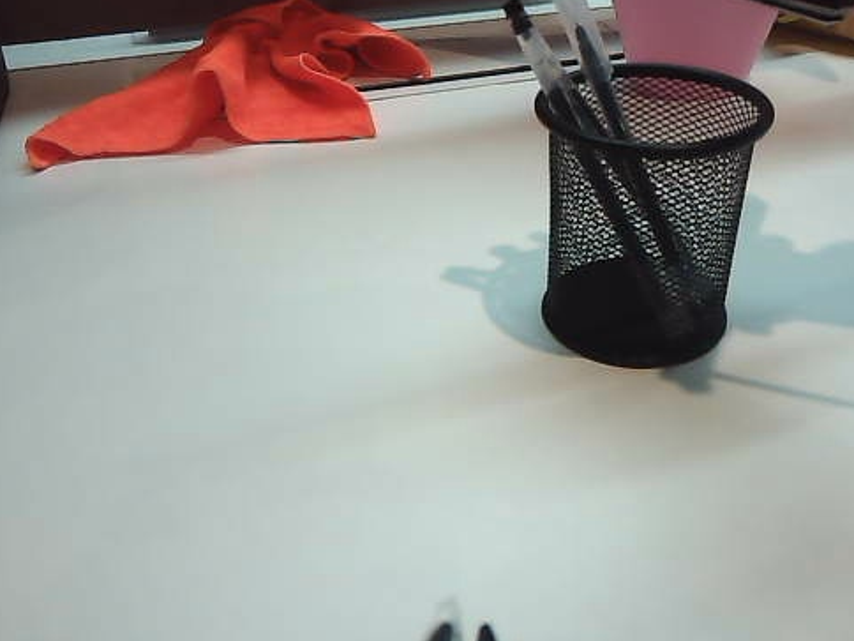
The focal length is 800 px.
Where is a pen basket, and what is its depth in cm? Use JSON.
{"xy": [648, 202], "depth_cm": 28.6}
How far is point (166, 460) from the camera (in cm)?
28.7
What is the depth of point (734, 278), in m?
0.384
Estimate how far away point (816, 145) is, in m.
0.506
